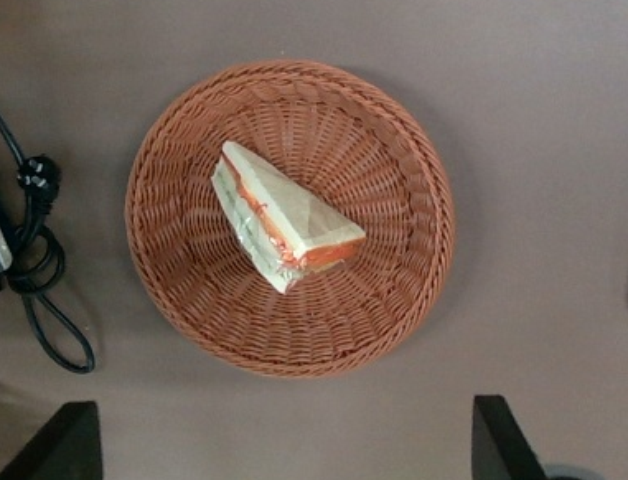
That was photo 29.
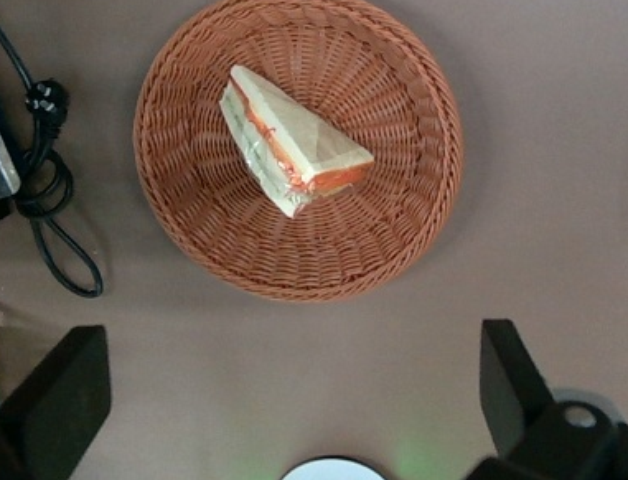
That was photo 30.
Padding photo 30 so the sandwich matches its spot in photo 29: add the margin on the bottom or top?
Top

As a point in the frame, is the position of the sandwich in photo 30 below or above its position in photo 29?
Above

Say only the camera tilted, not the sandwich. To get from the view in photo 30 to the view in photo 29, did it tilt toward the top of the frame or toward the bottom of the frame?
Toward the top of the frame

